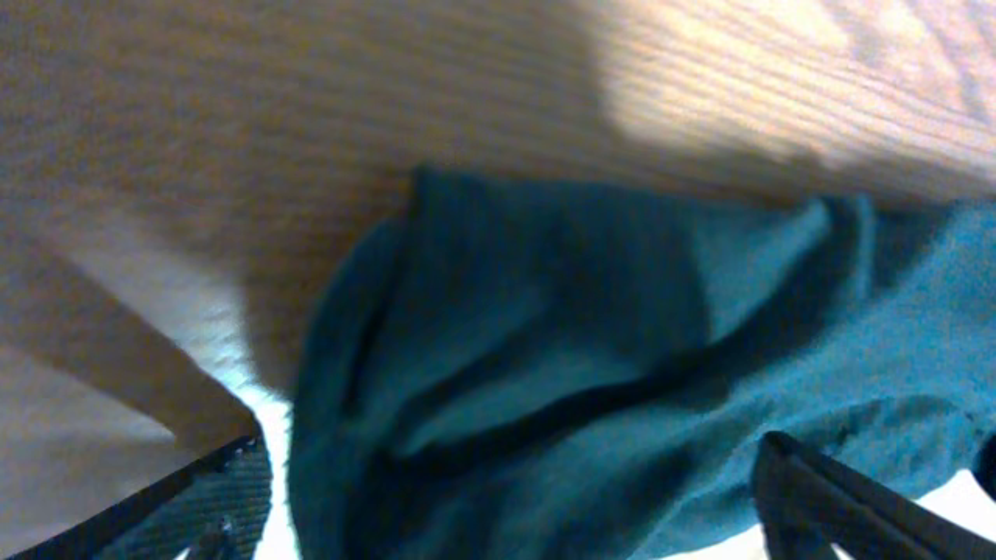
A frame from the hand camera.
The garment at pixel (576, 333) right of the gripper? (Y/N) Y
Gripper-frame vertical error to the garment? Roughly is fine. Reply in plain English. In the eye-in-hand camera, the up/down gap between the gripper's aim and the garment is 1 centimeter up.
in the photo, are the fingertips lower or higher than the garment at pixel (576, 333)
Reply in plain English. The fingertips are lower in the photo.
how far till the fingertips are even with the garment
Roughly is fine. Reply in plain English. Counting only the direction the gripper points, the garment is ahead of the jaw tips by 3 centimeters.
